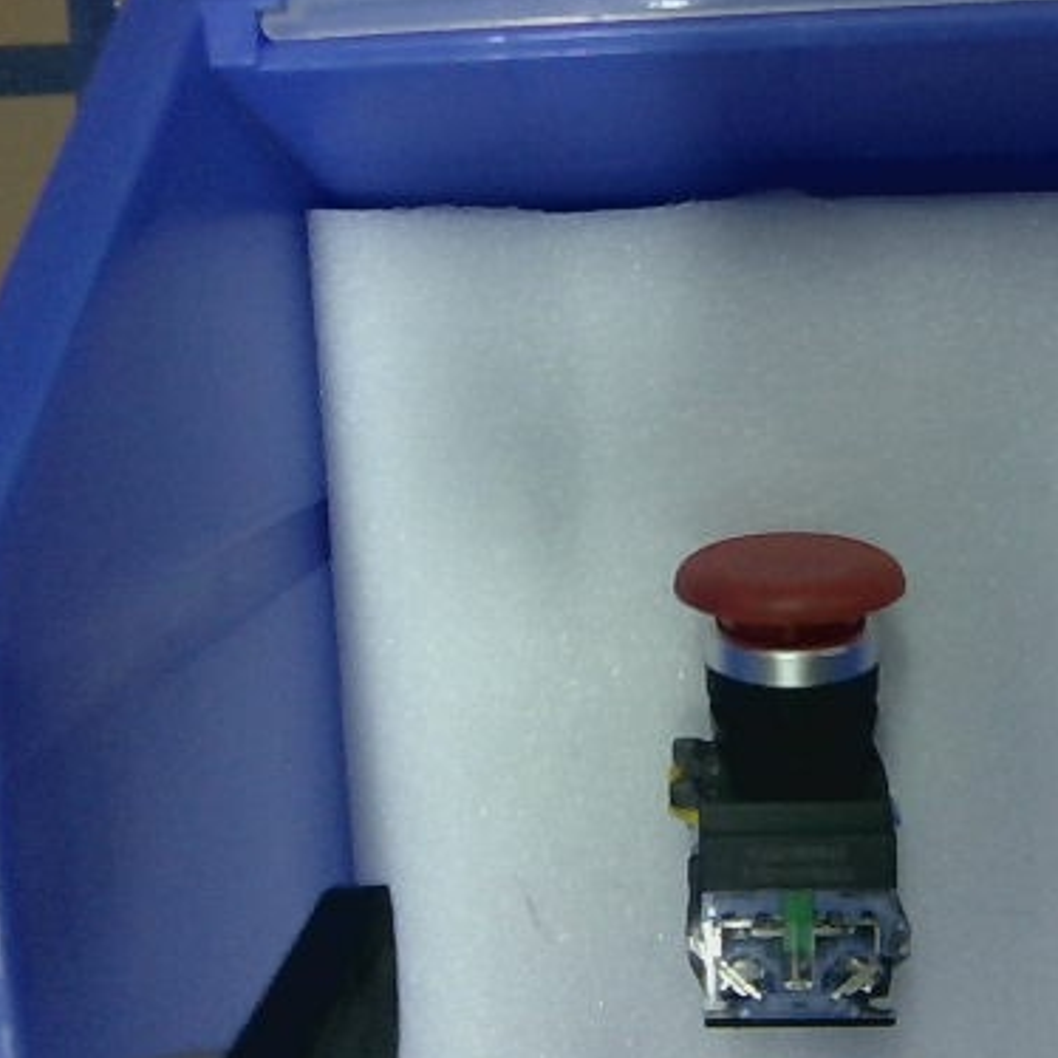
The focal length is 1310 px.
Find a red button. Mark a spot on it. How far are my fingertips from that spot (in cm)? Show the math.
Where the fingertips would meet: pixel (808, 911), depth ≈ 16.0 cm
Red button: pixel (790, 589), depth ≈ 20.8 cm
Ahead = object depth - fingertip depth = 20.8 - 16.0 = 4.8 cm
Right of the fingertips ≈ 0.1 cm
Down from the fingertips ≈ -3.4 cm
Distance = √(ahead² + right² + down²) = √(4.8² + 0.1² + (-3.4)²) = 5.9 cm
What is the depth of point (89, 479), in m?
0.157
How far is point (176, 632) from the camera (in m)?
0.179
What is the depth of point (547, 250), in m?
0.234
